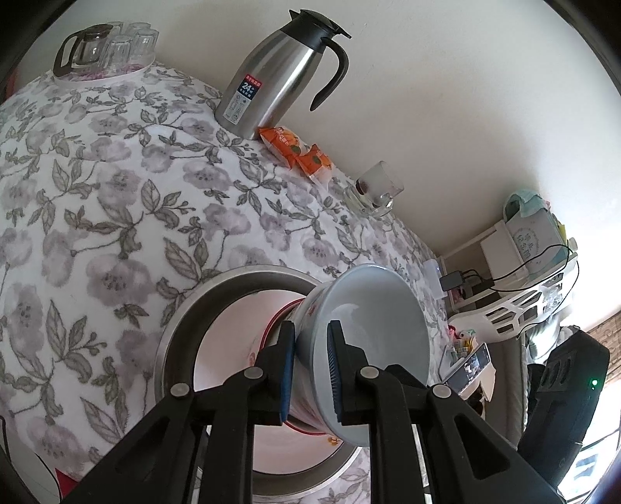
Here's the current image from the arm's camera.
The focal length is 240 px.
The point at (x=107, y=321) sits 16.0 centimeters from the camera.
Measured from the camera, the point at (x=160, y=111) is 28.7 centimeters away.
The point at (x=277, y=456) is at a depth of 16.0 centimeters.
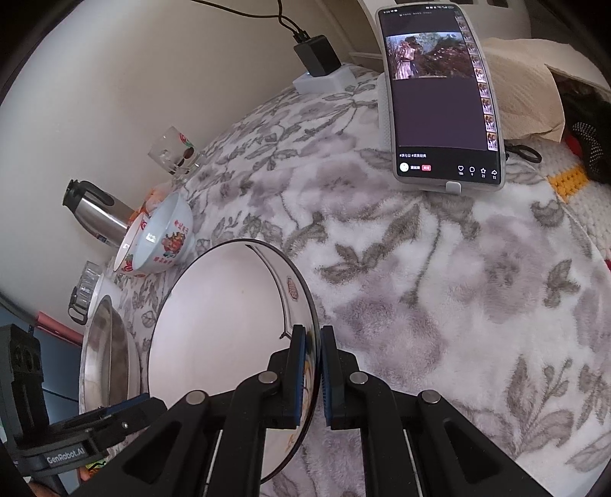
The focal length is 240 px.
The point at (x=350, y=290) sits 13.7 centimeters from the camera.
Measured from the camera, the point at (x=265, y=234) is 19.9 centimeters away.
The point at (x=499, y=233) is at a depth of 10.1 centimeters.
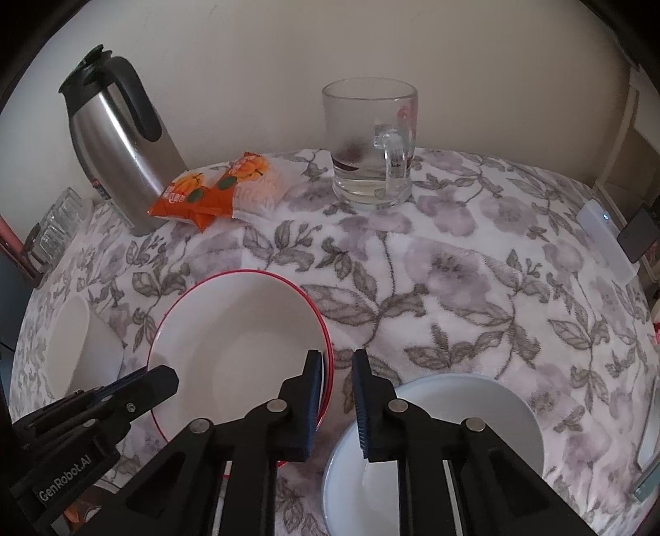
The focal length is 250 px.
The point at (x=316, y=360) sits 10.8 centimeters from the camera.
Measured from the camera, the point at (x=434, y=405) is 11.3 centimeters away.
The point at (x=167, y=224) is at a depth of 27.2 centimeters.
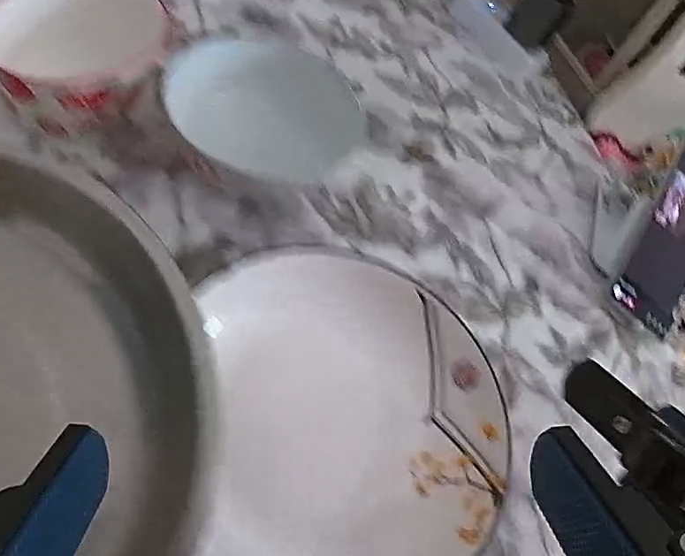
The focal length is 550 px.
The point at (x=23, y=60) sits 27.5 centimeters from the camera.
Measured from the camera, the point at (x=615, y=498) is 8.1 centimeters away.
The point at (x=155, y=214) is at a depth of 28.3 centimeters.
